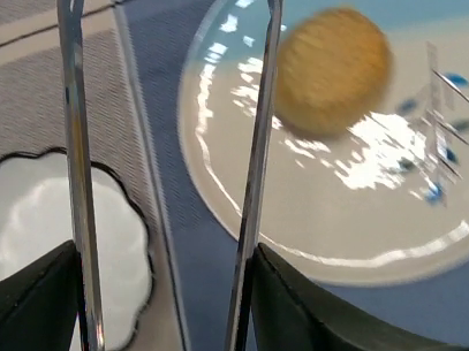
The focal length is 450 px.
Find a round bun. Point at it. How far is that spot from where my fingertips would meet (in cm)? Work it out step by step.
Where the fingertips would meet: at (165, 252), depth ≈ 14.9 cm
Round bun: at (334, 60), depth ≈ 23.1 cm
Forward = object depth - fingertip depth = 23.1 - 14.9 = 8.2 cm
Right of the fingertips ≈ 8.3 cm
Down from the fingertips ≈ -9.0 cm
Distance = sqrt(forward^2 + right^2 + down^2) = sqrt(8.2^2 + 8.3^2 + (-9.0)^2) = 14.7 cm
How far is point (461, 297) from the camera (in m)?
0.256
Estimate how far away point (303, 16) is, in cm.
27.3
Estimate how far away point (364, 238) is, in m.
0.264
